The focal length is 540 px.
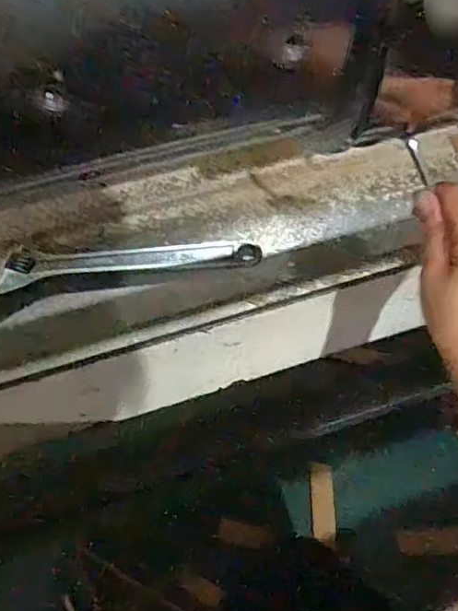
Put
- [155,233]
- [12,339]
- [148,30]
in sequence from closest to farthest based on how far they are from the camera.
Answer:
[148,30] < [12,339] < [155,233]

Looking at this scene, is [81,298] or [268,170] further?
[268,170]

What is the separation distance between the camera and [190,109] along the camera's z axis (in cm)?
29.0

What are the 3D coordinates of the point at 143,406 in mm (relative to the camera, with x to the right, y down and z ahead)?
(-83, 101, 537)

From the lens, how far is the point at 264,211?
0.606m

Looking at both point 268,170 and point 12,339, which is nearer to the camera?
point 12,339

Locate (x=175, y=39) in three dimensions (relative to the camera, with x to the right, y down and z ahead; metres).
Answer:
(-0.021, -0.114, 0.263)

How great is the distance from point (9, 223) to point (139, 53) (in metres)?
0.356

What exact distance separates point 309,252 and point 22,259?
283mm

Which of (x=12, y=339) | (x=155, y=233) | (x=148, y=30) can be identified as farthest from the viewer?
(x=155, y=233)

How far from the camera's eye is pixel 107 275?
56.3 cm

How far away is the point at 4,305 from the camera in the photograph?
0.552m

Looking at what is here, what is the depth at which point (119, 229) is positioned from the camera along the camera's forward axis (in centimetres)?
60.7

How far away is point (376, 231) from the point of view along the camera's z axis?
1.909 ft

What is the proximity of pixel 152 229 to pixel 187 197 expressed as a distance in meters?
0.053

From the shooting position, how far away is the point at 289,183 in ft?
2.032

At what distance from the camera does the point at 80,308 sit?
0.549m

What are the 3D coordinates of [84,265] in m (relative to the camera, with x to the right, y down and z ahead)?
(-0.139, -0.035, 0.566)

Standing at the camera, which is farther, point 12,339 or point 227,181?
point 227,181

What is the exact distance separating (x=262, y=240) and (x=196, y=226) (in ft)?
0.238

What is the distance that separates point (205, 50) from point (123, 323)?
1.041 ft

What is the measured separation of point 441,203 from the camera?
338 millimetres
